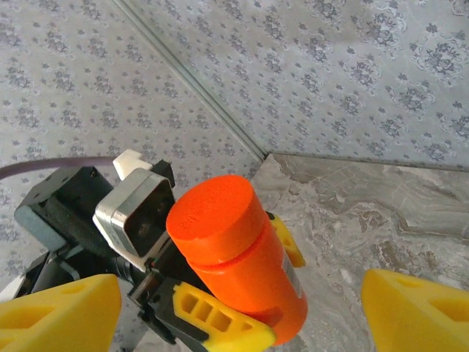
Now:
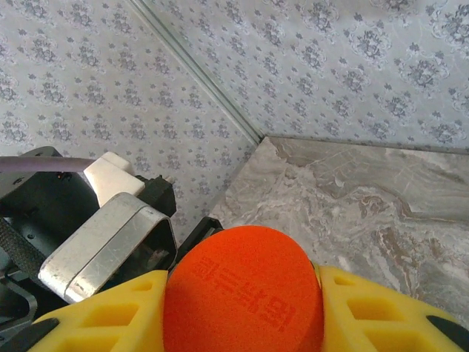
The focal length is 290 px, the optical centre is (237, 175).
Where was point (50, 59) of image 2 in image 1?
[69, 89]
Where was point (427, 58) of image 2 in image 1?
[414, 86]
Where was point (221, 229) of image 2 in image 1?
moved
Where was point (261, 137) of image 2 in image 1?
[265, 154]
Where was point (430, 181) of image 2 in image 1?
[425, 197]
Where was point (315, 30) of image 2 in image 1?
[312, 60]
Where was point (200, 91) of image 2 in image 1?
[207, 112]
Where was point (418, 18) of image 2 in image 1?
[404, 53]
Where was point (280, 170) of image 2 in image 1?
[284, 187]
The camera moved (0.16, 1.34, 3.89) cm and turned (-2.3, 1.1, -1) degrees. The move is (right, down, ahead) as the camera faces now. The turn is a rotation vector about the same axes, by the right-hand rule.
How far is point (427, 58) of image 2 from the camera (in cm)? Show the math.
Same point in image 1: (414, 86)
Lens distortion: small
With the camera's turn undone = (414, 86) rotated by (2.3, -1.1, 1) degrees = (410, 77)
Parallax in y = 77 - 58 = 19 px
Pixels from centre = 77 - 175 = -98 px
Depth = (focal length × move down - pixels from centre × move ahead) / parallax = (290 × 1.34 - (-98) × 3.89) / 19 = (388.6 - (-381.22)) / 19 = 769.82 / 19 = 40.5 cm
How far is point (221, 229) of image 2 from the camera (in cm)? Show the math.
Same point in image 1: it moved, so can't triangulate
Depth by eye ≈ 18.0 cm
